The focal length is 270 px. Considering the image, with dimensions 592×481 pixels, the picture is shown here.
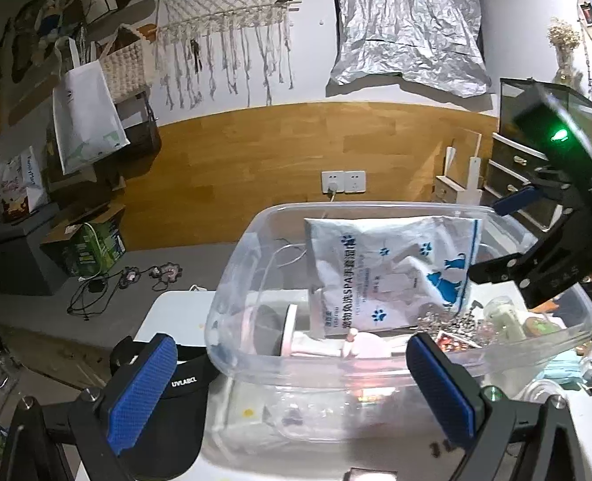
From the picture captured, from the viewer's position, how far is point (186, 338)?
427 mm

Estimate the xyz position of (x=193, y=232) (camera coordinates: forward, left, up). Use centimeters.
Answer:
(112.3, 44.2, 3.9)

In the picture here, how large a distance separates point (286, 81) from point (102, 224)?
0.91 meters

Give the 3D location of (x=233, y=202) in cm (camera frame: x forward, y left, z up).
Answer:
(106.1, 24.9, 15.5)

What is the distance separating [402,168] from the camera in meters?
0.98

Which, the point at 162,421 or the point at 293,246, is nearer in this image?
the point at 162,421

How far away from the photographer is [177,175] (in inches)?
39.54

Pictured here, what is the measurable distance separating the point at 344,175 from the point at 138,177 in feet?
2.80

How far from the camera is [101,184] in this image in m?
0.95

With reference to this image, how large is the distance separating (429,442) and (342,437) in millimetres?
116

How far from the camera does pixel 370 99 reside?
86.9 centimetres

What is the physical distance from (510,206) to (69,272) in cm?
152.8

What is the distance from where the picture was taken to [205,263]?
101.1cm

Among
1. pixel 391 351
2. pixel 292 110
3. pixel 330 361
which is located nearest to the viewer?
pixel 330 361

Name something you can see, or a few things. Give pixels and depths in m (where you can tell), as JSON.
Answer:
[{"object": "black visor cap", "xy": [176, 424], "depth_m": 0.254}, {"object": "white pet-glove pouch", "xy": [385, 273], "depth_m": 0.366}, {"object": "clear plastic bin", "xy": [385, 373]}]

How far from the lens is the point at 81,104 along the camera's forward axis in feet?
2.10

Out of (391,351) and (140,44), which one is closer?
(391,351)

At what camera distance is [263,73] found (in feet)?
2.74
